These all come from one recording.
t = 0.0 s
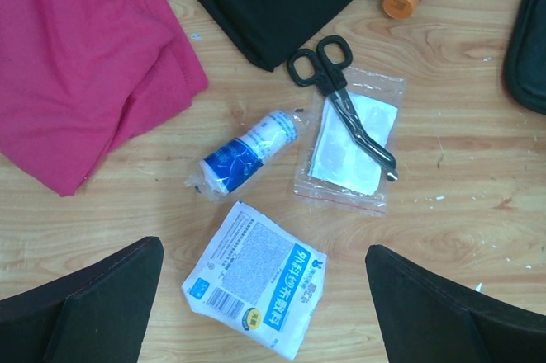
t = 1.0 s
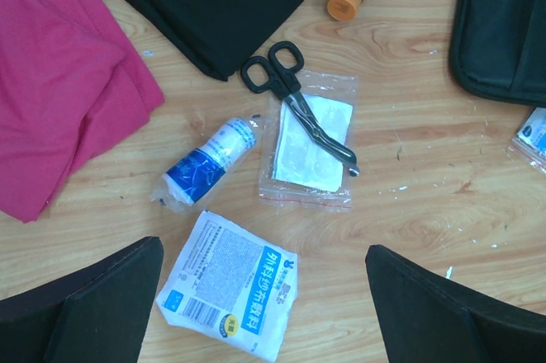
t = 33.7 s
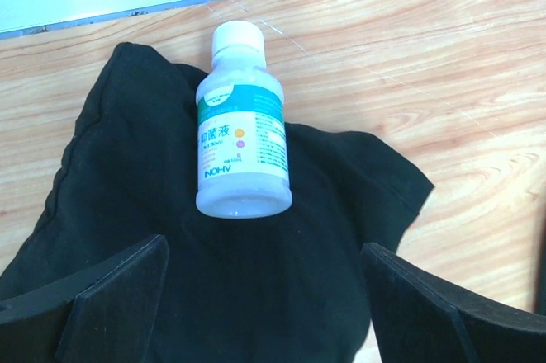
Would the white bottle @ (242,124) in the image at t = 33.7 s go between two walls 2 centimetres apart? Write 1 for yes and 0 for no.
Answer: 0
